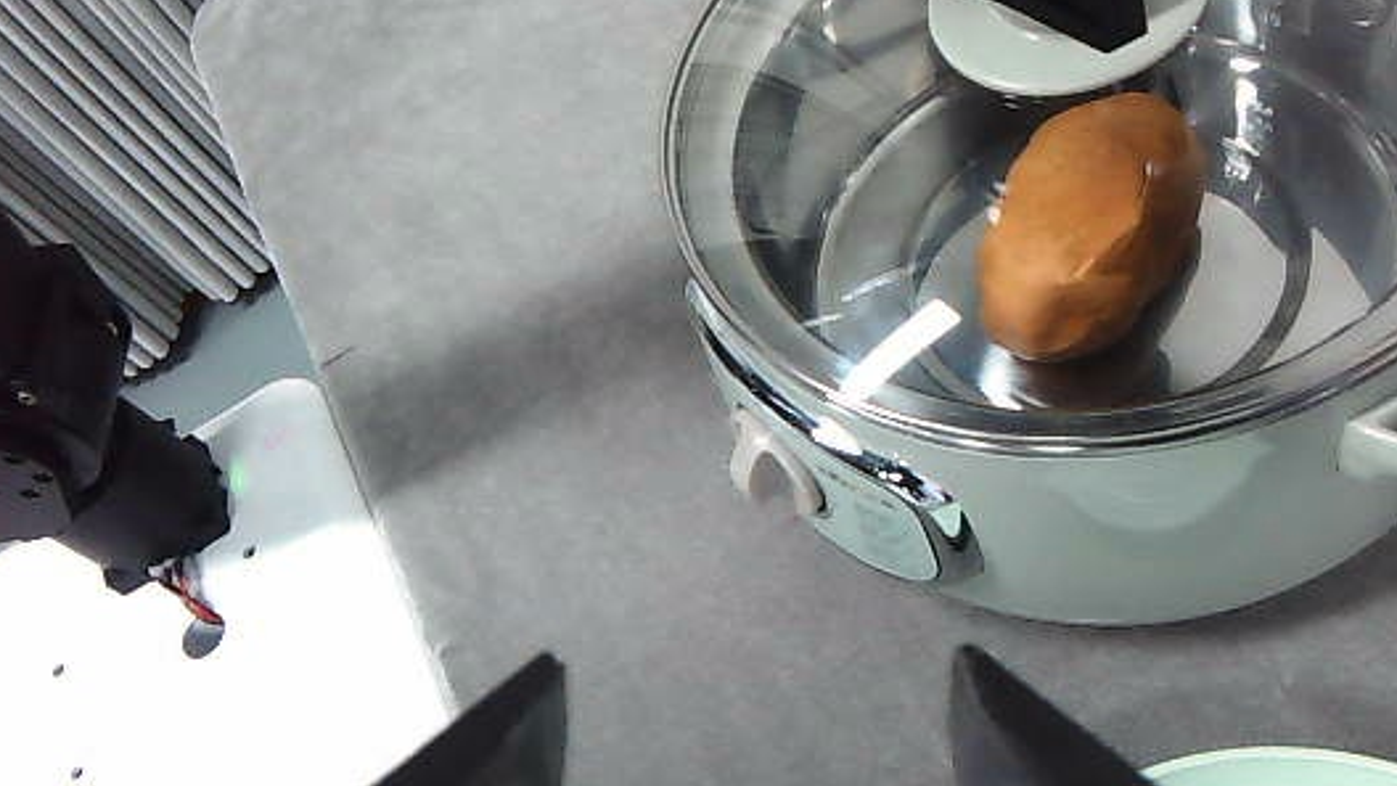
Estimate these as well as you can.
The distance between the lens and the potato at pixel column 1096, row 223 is 35.0 centimetres.
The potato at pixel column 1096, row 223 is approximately 6.4 centimetres in width.
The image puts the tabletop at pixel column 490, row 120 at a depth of 60.3 centimetres.
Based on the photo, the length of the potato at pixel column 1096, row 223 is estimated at 9.0 centimetres.
